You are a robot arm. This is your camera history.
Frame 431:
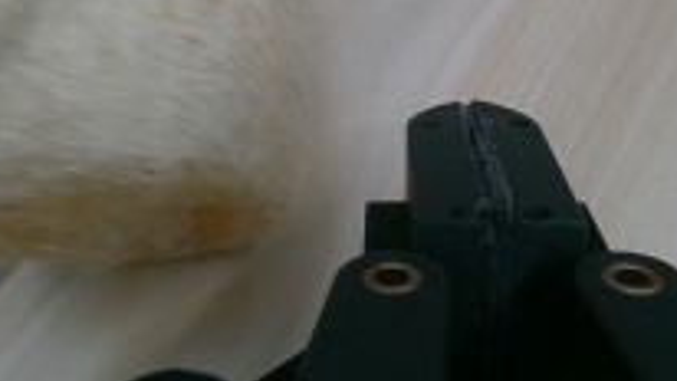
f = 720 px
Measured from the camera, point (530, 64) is 16.3 centimetres away.
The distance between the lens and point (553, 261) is 7.8 centimetres.
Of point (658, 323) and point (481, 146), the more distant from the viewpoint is point (481, 146).
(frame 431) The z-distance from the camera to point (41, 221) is 11.7 centimetres.
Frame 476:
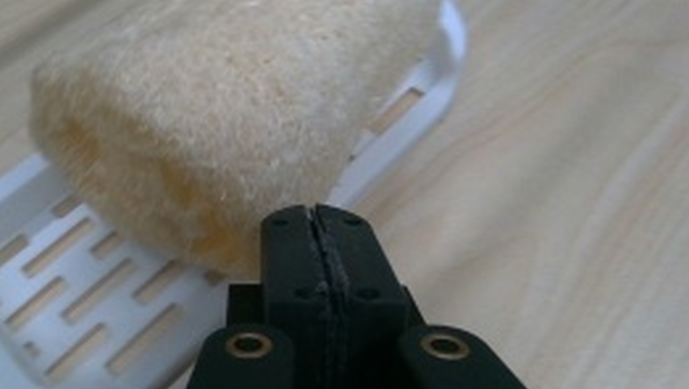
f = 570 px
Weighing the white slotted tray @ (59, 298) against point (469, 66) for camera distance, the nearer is the white slotted tray @ (59, 298).
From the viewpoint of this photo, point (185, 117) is 10.2 centimetres away.
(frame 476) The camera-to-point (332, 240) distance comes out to 9.4 centimetres.
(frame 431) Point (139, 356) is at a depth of 14.3 centimetres.
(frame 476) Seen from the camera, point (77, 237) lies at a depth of 14.4 centimetres.
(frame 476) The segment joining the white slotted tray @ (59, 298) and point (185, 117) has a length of 6.9 centimetres.
